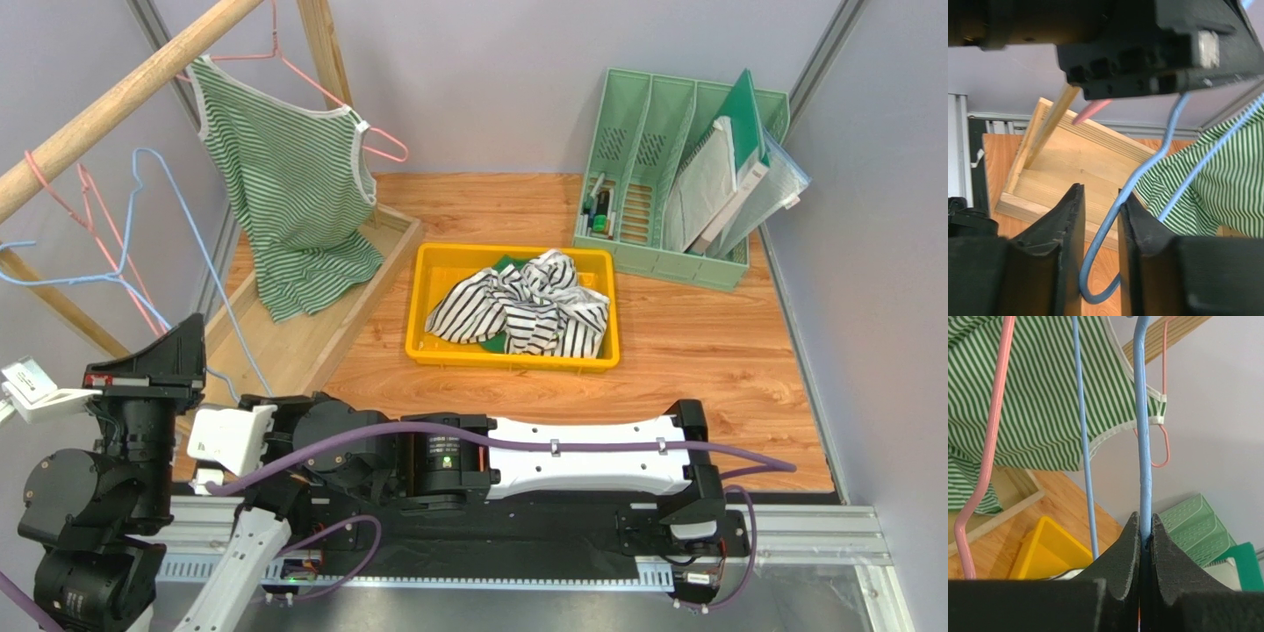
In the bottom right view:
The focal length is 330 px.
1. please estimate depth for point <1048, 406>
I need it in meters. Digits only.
0.535
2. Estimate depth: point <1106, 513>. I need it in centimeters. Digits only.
101.5
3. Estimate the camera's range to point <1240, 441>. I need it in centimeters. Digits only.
85.4
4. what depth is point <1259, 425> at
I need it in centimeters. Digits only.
82.2
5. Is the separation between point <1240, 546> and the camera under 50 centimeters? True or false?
false
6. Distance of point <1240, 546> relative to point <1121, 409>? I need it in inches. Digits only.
27.3
